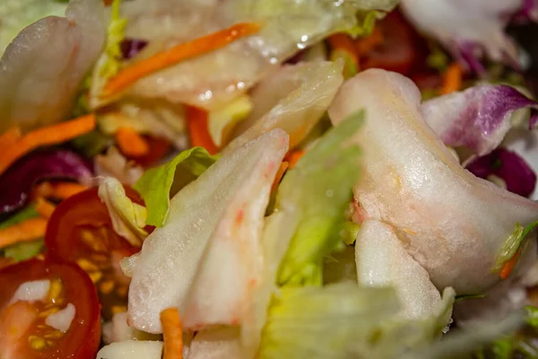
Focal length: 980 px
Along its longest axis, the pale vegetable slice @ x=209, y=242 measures 5.0 centimeters.
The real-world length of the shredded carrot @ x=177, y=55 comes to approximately 4.2 centimeters.
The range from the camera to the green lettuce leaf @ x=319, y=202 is 19.4 centimeters.
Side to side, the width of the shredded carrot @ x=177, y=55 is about 0.4 centimeters.
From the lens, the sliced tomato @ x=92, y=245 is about 23.5 centimeters away.
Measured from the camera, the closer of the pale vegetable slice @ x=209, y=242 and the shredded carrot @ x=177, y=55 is the pale vegetable slice.
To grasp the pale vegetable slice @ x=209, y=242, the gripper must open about 2.2 centimeters.
